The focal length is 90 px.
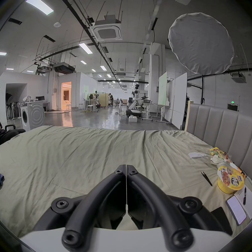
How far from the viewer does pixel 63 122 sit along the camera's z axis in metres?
3.272

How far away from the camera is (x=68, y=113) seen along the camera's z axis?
519.9cm

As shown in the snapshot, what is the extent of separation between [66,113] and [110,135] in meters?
5.845

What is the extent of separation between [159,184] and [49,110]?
8265 mm

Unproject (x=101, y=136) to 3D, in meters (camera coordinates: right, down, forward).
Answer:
(-0.208, 0.093, 0.778)

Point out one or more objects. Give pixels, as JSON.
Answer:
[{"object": "padded grey headboard", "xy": [235, 129]}]

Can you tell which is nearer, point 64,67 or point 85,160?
point 85,160

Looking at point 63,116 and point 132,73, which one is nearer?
point 63,116

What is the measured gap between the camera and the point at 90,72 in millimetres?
6748

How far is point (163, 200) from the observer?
0.046 metres

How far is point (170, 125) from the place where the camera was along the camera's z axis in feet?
11.073

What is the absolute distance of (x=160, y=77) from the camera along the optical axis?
3948 mm

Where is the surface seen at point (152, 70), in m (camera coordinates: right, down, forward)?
(1.694, -3.596, 5.148)

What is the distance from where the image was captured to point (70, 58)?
16.158 feet

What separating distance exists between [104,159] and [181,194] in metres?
0.407

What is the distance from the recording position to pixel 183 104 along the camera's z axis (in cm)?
234.8

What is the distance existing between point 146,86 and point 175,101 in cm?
455.9

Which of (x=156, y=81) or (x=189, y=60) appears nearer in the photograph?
(x=189, y=60)
